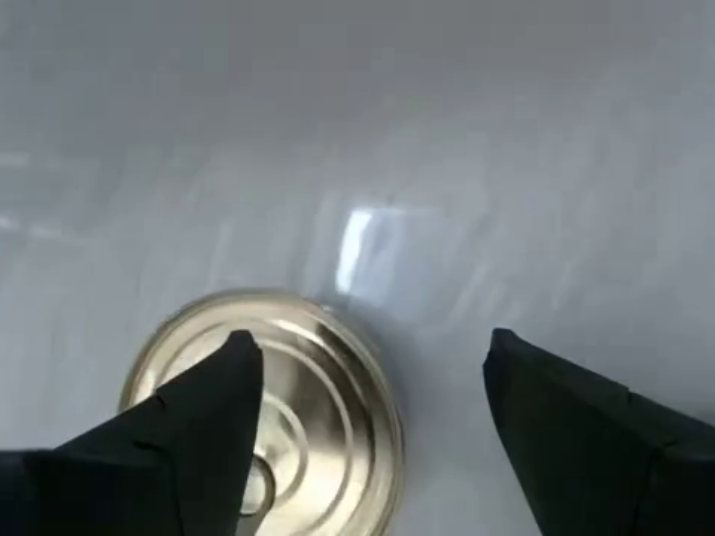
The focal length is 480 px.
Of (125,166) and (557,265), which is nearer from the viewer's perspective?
(557,265)

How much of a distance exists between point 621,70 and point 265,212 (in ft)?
0.412

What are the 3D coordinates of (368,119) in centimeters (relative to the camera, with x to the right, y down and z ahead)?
(0.4, -5.2, 17.0)

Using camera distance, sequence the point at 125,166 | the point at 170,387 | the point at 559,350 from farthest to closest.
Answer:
the point at 125,166 → the point at 559,350 → the point at 170,387

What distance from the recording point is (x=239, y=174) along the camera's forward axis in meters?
0.177

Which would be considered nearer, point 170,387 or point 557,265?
point 170,387

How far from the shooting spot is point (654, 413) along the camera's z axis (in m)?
0.069

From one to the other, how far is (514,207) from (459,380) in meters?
0.059

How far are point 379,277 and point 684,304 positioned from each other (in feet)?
0.301

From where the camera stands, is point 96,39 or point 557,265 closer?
point 557,265

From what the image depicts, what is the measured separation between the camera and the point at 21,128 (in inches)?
7.69

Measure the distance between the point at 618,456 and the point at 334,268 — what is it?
11.5 cm

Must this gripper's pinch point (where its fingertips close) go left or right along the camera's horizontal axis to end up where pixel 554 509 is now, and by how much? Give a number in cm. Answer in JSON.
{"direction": "right", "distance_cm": 2.9}

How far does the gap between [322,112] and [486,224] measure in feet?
0.230

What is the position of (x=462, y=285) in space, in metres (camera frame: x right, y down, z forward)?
(0.034, 0.006, 0.160)

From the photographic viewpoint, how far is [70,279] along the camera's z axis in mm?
185

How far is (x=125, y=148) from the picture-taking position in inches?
7.34

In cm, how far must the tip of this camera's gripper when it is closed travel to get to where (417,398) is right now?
5.8

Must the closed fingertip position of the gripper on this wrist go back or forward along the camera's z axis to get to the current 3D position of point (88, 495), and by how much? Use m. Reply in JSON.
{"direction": "back", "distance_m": 0.069}

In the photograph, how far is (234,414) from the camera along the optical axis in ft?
0.262

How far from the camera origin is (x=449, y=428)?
158mm

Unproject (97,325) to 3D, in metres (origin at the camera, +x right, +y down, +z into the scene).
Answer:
(-0.102, 0.022, 0.182)

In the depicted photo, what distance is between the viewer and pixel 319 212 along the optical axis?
171 mm

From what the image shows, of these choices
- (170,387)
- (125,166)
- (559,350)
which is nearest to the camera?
(170,387)

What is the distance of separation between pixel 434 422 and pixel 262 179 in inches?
4.08

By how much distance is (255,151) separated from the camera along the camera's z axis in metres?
0.177

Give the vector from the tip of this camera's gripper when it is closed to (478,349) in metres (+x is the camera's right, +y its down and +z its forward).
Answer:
(0.036, 0.006, 0.049)
